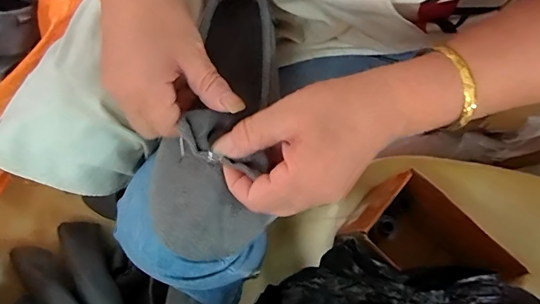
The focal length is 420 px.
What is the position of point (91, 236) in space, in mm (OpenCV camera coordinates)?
(-311, 148, 700)

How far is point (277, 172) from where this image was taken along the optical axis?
0.879ft

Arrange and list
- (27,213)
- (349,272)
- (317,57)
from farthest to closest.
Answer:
(27,213) > (349,272) > (317,57)

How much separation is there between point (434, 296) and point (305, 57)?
26.5 centimetres

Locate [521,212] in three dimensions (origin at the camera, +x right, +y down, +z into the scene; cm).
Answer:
(45.4, 10.8, 82.2)

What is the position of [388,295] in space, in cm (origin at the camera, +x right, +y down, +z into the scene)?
(12.4, 15.2, 46.7)

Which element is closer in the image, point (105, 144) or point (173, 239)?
point (173, 239)

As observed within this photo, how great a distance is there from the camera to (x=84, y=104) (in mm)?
330

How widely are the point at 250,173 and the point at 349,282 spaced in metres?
0.27

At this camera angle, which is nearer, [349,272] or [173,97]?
[173,97]

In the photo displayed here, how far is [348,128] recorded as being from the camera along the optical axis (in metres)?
0.26

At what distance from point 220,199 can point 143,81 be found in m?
0.10

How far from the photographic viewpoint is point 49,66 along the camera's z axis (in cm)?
33.6

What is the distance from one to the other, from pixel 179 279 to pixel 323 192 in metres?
0.17

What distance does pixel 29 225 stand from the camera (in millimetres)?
700

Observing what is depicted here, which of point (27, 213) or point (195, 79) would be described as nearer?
point (195, 79)

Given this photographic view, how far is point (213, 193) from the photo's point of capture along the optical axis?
29.4 centimetres

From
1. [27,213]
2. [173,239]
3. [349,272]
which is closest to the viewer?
[173,239]

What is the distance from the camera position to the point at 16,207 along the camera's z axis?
68.8 cm

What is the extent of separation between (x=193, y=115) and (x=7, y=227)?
1.898ft

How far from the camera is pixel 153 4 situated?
26.5cm

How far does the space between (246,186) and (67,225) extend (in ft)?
1.86

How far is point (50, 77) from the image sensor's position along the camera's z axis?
33.2cm
